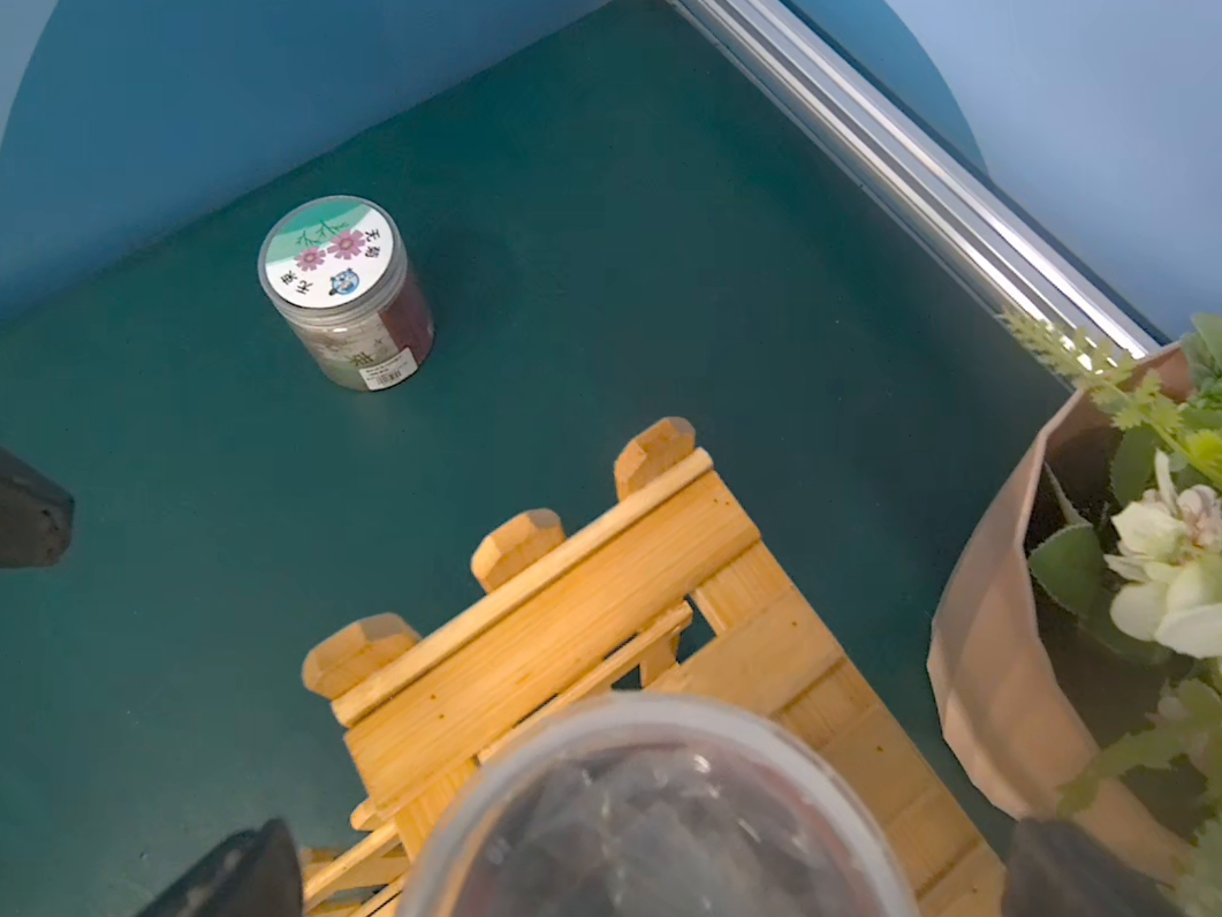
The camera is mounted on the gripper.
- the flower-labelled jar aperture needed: 7.6 cm.
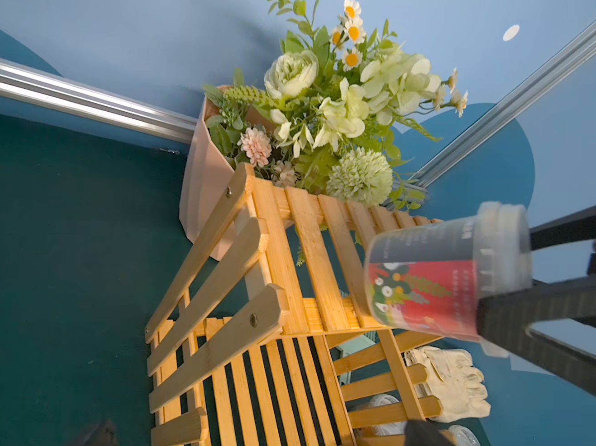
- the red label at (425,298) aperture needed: 3.7 cm.
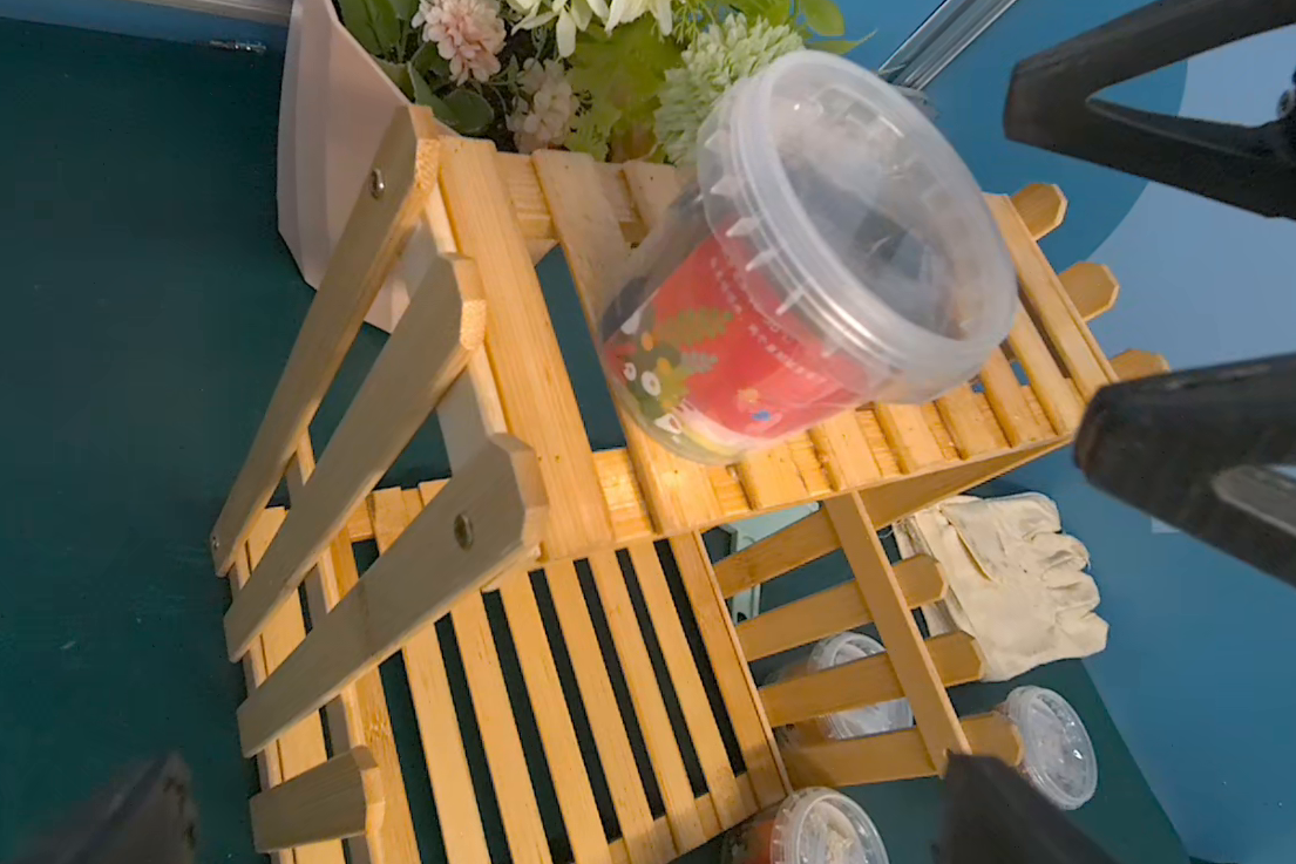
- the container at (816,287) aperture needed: 5.4 cm.
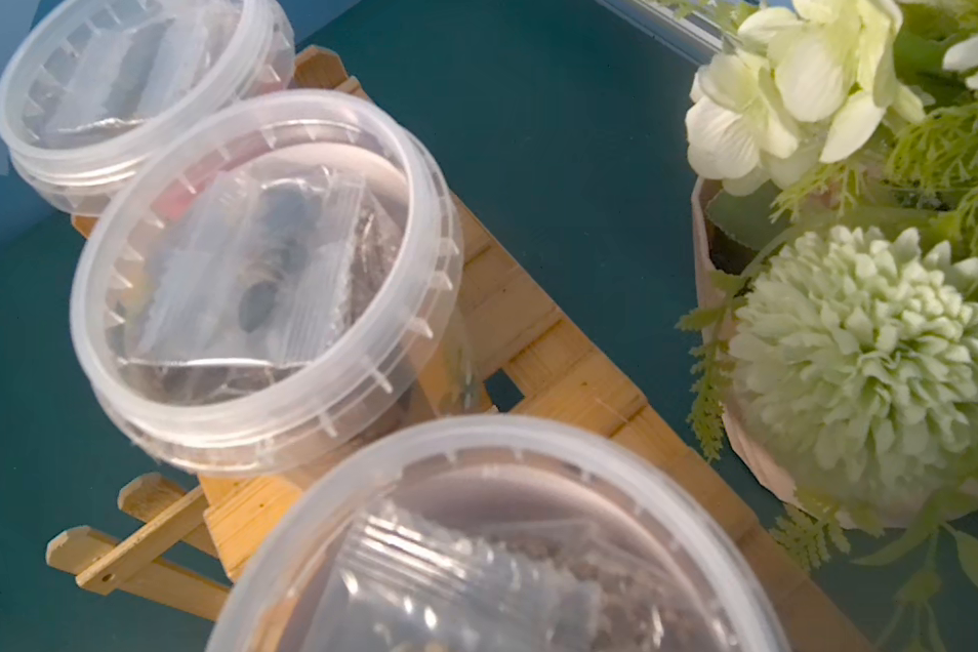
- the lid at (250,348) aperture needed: 6.5 cm.
